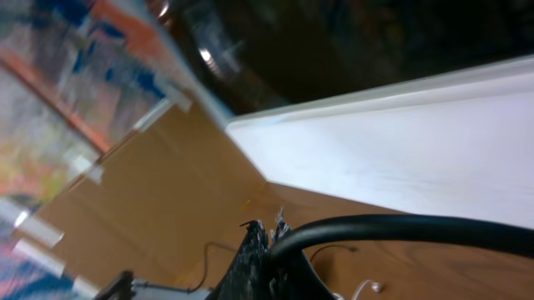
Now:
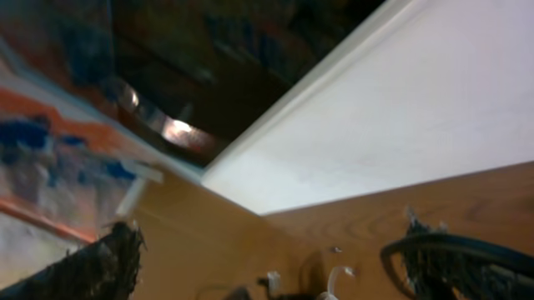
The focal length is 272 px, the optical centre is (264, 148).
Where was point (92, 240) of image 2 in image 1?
[102, 146]
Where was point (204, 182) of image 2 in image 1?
[228, 129]
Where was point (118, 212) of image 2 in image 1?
[136, 125]
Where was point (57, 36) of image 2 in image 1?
out of view
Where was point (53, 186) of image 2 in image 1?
[78, 72]
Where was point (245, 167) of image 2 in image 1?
[290, 135]
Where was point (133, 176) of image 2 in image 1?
[162, 95]
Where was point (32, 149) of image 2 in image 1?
[67, 23]
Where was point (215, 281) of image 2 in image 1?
[206, 227]
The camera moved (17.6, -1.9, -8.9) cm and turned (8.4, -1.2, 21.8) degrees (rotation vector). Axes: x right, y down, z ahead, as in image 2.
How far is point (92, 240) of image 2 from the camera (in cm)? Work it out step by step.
In image 1: (102, 146)
Lens distortion: small
With the camera's turn undone = (102, 146) rotated by (-8.4, 1.2, -21.8) degrees = (124, 245)
Parallax in x = 124 - 92 = 32 px
Pixels from centre = 124 - 264 = -140 px
Depth = (focal length · move right - pixels from centre · move ahead) / parallax = (272 · 17.6 - (-140) · (-8.9)) / 32 = (4787.2 - 1246) / 32 = 3541.2 / 32 = 110.7 cm
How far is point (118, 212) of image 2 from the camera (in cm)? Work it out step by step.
In image 1: (136, 125)
Lens distortion: small
With the camera's turn undone = (136, 125) rotated by (-8.4, 1.2, -21.8) degrees = (150, 212)
Parallax in x = 150 - 118 = 32 px
Pixels from centre = 150 - 264 = -114 px
Depth = (focal length · move right - pixels from centre · move ahead) / parallax = (272 · 17.6 - (-114) · (-8.9)) / 32 = (4787.2 - 1014.6) / 32 = 3772.6 / 32 = 117.9 cm
